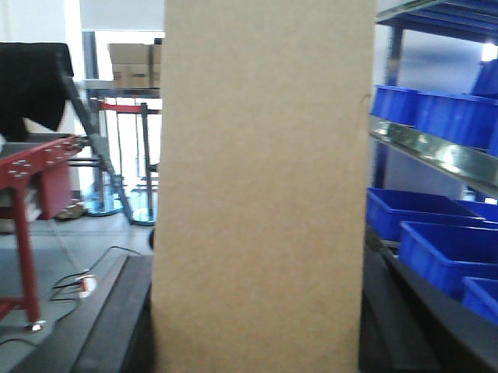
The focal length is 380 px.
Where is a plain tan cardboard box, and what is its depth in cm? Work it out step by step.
Position in the image: (257, 291)
Endpoints: (160, 182), (364, 191)
Size in pixels = √((364 − 160)² + (191 − 182)²) = 204 px
Physical size ≈ 4.5 cm
Depth = focal length × physical size / size in pixels = 380 × 4.5 / 204 = 8.4 cm
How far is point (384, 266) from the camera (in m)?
0.096
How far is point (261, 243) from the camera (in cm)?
8.4
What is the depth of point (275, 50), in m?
0.083
